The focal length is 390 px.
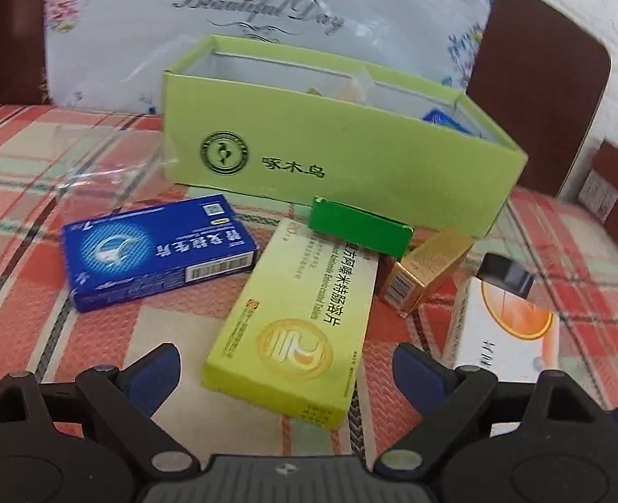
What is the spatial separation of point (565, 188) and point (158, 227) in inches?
22.18

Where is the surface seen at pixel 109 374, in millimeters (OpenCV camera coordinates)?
(-52, 33, 90)

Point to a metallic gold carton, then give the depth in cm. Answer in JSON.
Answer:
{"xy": [426, 267], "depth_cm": 22.8}

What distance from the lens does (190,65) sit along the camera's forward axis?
0.272 m

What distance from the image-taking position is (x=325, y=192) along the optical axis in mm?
290

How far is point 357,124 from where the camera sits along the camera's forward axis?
25.3cm

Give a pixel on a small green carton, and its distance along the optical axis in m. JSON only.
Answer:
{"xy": [360, 225], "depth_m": 0.223}

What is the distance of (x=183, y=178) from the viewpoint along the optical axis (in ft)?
0.912

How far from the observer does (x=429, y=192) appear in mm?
289

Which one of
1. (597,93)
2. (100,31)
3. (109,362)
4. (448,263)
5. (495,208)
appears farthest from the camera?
(597,93)

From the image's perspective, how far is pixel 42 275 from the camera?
7.38 inches

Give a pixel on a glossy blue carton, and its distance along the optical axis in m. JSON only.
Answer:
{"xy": [157, 251], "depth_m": 0.201}

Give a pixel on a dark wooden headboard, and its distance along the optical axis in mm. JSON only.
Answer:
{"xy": [546, 91], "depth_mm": 389}

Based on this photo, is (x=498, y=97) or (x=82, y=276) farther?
(x=498, y=97)

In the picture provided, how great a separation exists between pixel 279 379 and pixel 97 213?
0.169m

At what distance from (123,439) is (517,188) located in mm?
492

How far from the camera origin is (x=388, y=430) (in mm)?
171

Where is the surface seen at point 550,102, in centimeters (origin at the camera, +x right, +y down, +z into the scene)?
(30.9, -18.7, 39.7)

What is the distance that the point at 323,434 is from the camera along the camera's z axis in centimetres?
16.3

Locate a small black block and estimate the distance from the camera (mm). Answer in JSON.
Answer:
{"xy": [503, 273], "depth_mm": 258}

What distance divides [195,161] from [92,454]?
0.241 meters

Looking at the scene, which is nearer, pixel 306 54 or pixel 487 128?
pixel 487 128

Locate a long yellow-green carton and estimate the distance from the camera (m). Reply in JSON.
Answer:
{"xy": [297, 321], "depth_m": 0.186}
